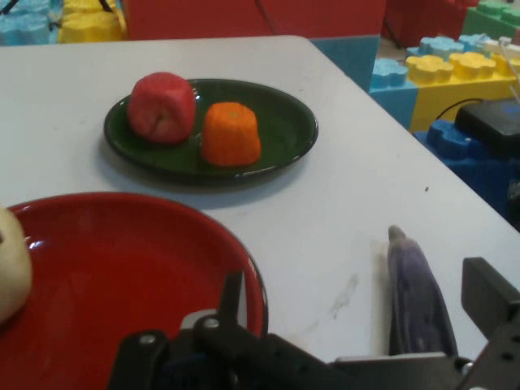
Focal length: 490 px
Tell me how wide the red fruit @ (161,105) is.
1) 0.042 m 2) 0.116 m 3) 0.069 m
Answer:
3)
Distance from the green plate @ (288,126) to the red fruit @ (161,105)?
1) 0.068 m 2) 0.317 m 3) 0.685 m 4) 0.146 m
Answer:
4)
